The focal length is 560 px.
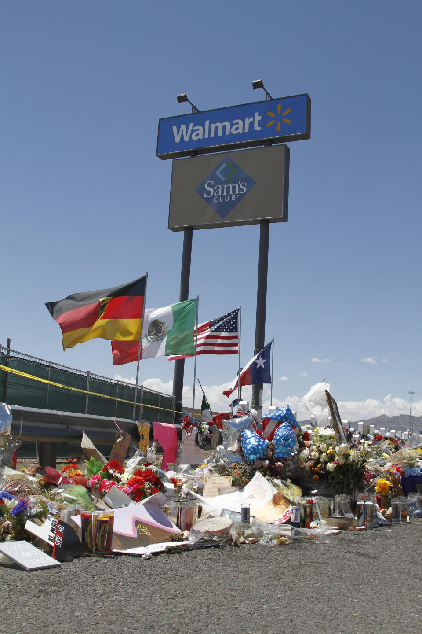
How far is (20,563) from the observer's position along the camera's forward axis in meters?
3.95

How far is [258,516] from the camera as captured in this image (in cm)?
623

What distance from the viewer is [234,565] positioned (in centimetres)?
443

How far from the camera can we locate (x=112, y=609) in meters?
3.21

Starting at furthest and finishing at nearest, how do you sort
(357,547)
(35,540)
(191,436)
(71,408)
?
(71,408), (191,436), (357,547), (35,540)

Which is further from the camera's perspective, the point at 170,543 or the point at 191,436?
the point at 191,436

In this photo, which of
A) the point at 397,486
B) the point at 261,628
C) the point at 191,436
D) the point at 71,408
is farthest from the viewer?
the point at 71,408

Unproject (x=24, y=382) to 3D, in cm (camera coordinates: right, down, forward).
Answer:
(-363, 128, 1084)

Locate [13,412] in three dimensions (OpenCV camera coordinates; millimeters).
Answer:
(-2303, 1112, 6512)

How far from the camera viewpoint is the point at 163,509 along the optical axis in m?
5.65

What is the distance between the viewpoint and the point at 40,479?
19.0ft

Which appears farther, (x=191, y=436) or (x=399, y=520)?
(x=191, y=436)

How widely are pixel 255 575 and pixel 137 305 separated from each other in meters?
6.89

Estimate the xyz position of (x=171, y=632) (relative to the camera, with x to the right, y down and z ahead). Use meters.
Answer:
(-0.20, 1.63, 2.89)

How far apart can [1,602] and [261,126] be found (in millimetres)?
18330

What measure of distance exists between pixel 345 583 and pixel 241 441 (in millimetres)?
3833

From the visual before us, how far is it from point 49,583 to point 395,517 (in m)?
5.20

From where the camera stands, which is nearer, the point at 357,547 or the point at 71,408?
the point at 357,547

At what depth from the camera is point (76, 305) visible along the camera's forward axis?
32.4 feet

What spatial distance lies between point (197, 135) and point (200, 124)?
1.61ft

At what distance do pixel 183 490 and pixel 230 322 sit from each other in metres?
7.57

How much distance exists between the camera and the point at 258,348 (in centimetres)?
1712

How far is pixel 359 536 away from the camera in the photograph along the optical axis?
6074 mm
